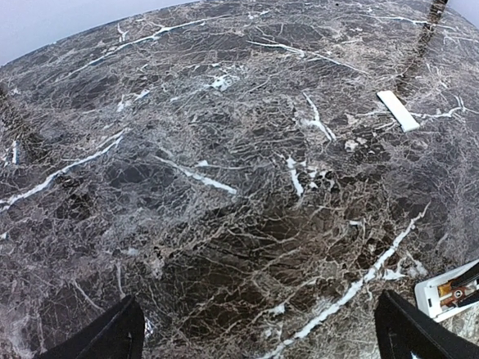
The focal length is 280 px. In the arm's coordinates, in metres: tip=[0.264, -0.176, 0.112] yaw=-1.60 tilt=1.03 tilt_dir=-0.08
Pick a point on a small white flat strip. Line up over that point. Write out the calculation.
Small white flat strip: at (398, 109)
Where the gripper would land: (250, 323)
Error right in the picture ≈ 0.175 m
Error up in the picture ≈ 0.211 m
Picture right, in the arm's axes = (cos(yaw), sin(yaw)) = (cos(-1.60), sin(-1.60)) = (-0.029, -1.000)
Picture up, in the arm's axes = (-sin(yaw), cos(yaw)) = (1.000, -0.029)
Move = error right × picture right + error up × picture up = 0.175 × (-0.029, -1.000) + 0.211 × (1.000, -0.029) = (0.206, -0.181) m
Goal = tip + move = (0.264, -0.176) + (0.206, -0.181) = (0.470, -0.357) m
Distance to move = √(0.206² + (-0.181)²) = 0.274 m
Lined up to begin with (within 0.02 m)? 0.274 ≥ 0.02, so no
